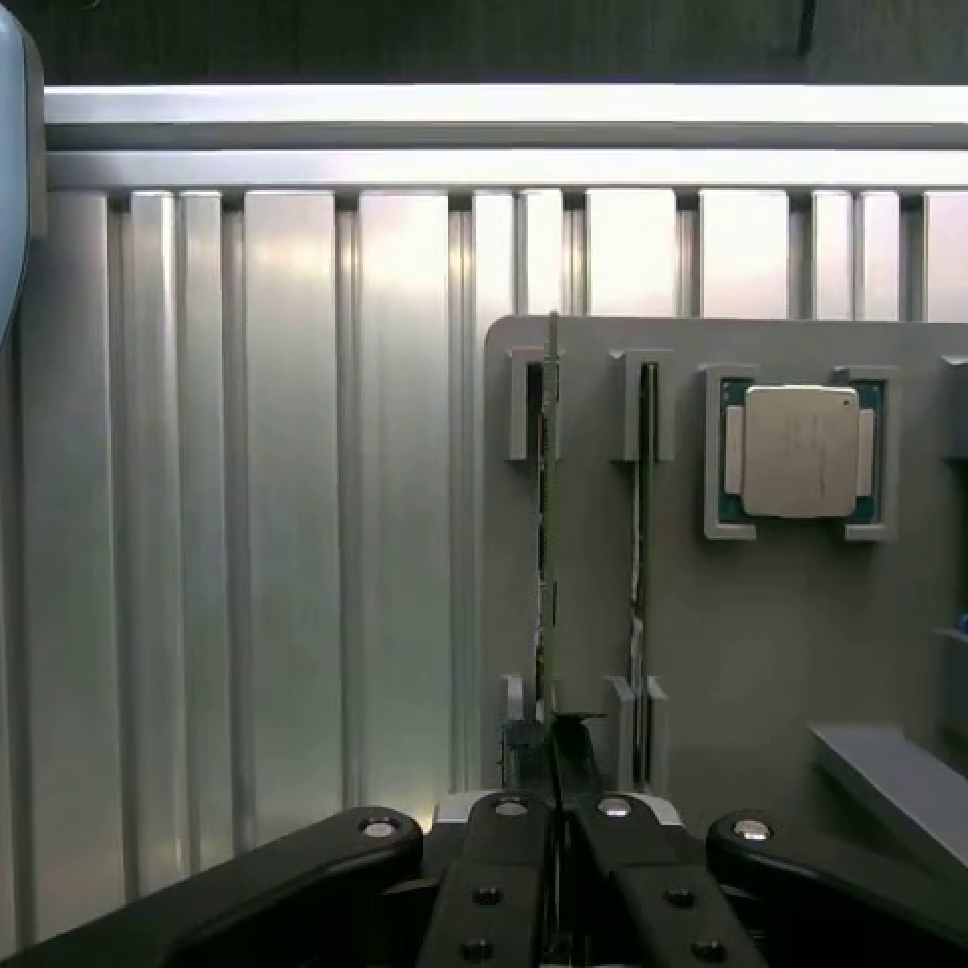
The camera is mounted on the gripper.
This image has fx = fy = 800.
Where along the depth axis is the square silver processor chip, counting from the camera?
Answer:
25.9cm
how wide would u say the square silver processor chip is
Answer:
3.7cm
